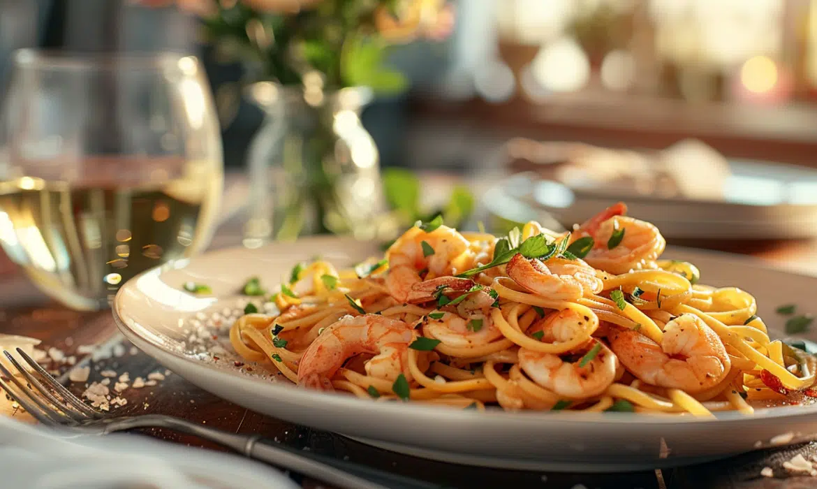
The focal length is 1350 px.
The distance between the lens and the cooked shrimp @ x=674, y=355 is 19 in.
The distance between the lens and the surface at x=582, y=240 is 22 in.
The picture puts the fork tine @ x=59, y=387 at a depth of 20 in.
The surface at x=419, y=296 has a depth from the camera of 20 in.
